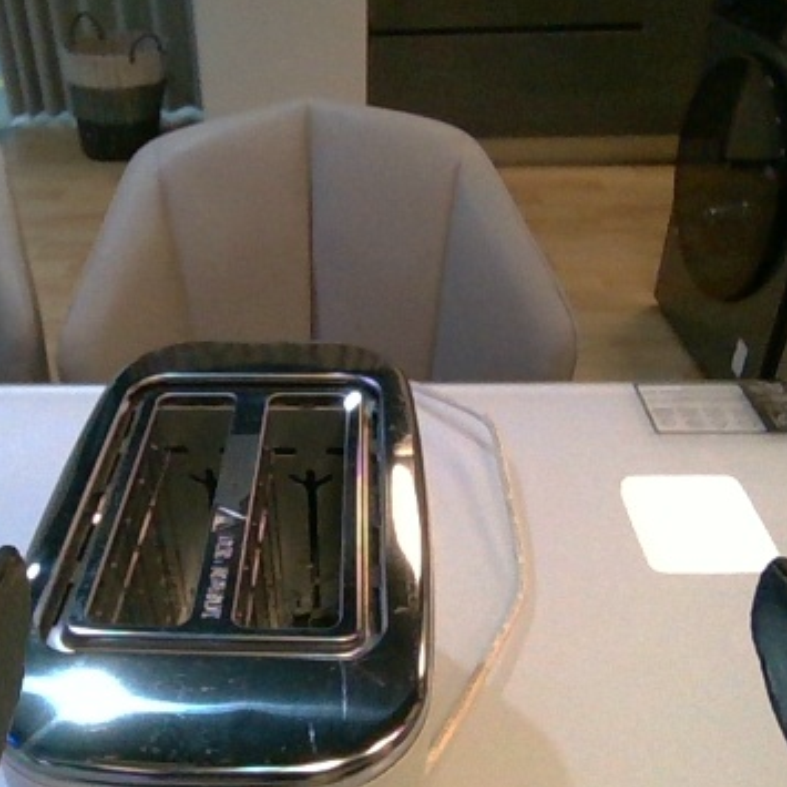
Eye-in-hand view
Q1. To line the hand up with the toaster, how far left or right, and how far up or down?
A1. left by 3.8 cm; down by 15.2 cm

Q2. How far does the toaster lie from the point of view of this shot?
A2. 26.2 cm

